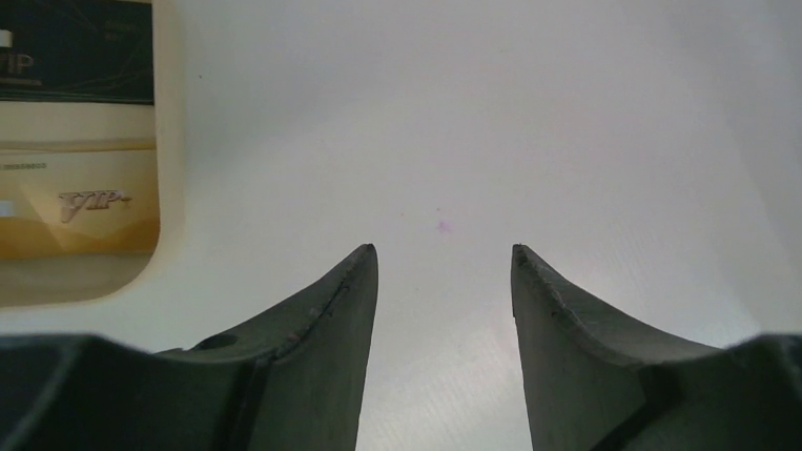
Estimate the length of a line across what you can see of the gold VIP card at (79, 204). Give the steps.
Actual span ≈ 5.4 cm
Endpoints: (79, 153), (80, 253)
Span in the image = √((80 - 79)² + (253 - 153)²) = 100 px
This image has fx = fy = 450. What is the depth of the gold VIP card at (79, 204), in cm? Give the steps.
Distance from the camera = focal length × actual span / span in the image = 450 × 5.4 / 100 = 24.3 cm
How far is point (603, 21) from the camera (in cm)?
33.7
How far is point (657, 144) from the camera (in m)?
0.35
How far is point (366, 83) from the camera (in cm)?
29.0
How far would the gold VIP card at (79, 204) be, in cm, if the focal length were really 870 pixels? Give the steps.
Distance from the camera = focal length × actual span / span in the image = 870 × 5.4 / 100 = 47.0 cm
